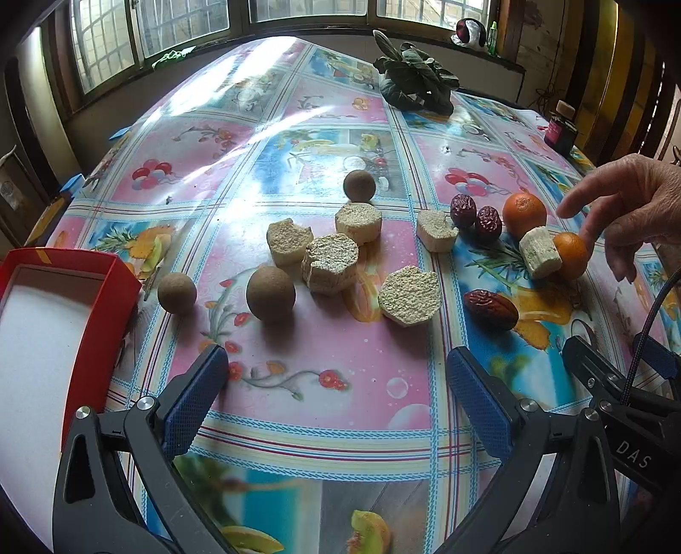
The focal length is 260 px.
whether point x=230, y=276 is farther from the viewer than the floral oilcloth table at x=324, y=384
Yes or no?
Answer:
Yes.
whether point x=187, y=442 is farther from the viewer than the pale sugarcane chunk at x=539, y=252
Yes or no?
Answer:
No.
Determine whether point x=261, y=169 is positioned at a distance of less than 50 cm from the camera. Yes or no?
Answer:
Yes.
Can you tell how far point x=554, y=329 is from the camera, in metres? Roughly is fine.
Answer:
0.12 m.
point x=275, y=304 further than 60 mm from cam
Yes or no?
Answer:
Yes.
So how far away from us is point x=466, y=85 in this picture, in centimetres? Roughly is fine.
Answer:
89 cm.
